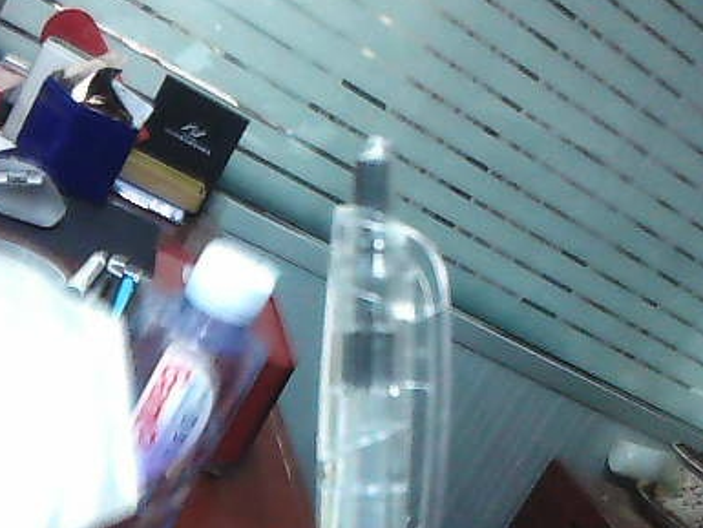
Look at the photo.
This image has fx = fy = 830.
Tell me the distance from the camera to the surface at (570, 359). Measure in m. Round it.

1.6 metres

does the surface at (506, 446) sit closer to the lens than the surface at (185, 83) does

No

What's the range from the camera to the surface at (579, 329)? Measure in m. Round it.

1.6 metres

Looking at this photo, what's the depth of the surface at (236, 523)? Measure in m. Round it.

0.5 metres

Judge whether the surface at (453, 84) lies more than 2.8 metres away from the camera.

No

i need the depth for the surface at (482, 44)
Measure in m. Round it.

1.4 metres

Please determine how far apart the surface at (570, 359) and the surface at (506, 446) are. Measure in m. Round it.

0.2 metres

